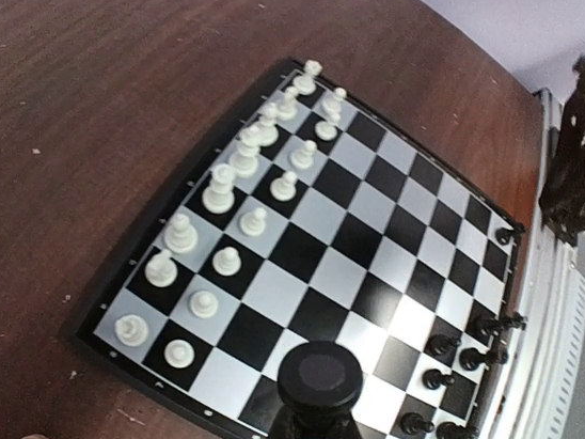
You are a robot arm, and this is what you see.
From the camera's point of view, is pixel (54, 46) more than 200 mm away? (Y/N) Y
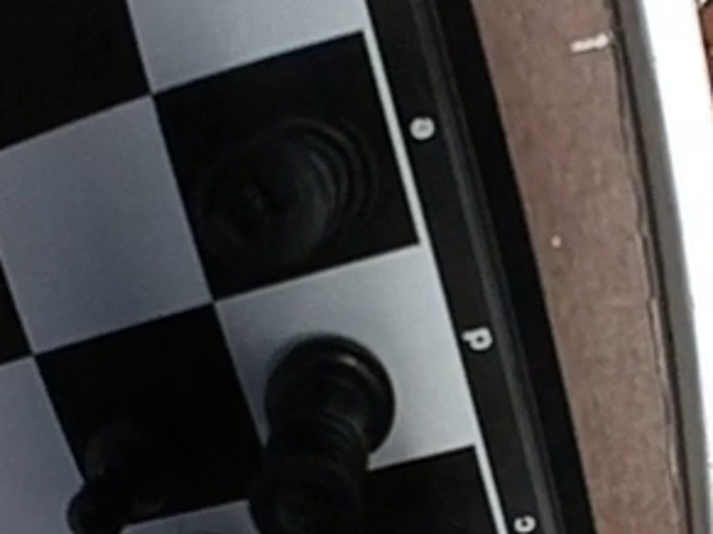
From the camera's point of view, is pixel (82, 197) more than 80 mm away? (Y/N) Y
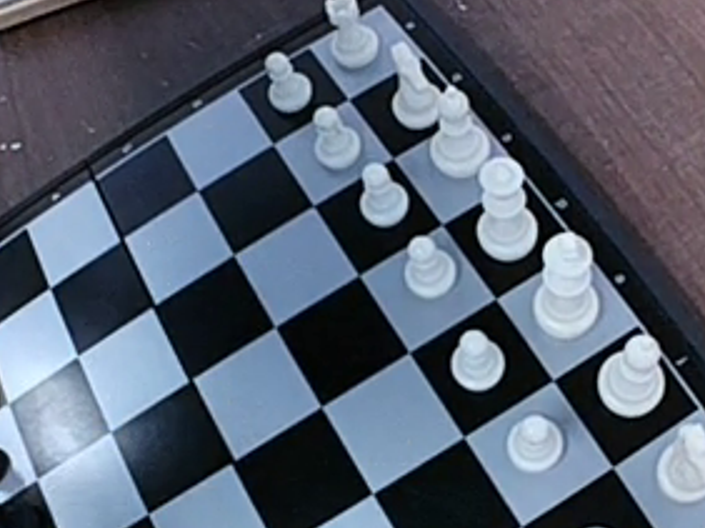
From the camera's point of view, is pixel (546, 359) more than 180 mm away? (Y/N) Y
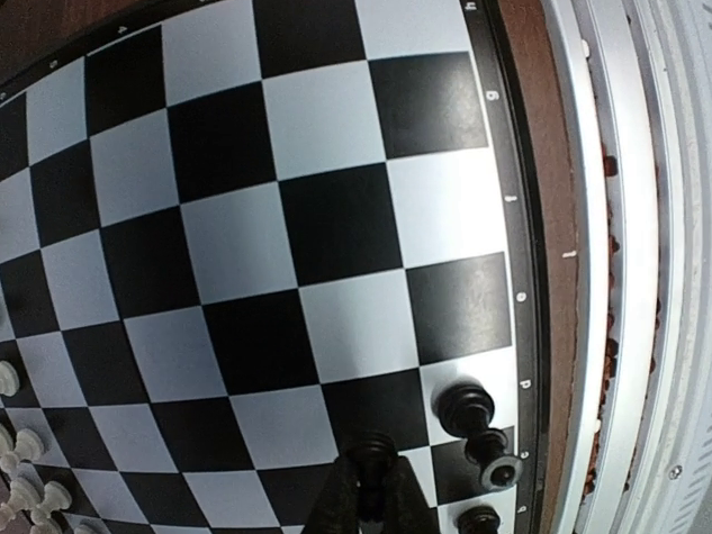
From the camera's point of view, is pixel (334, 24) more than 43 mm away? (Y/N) Y
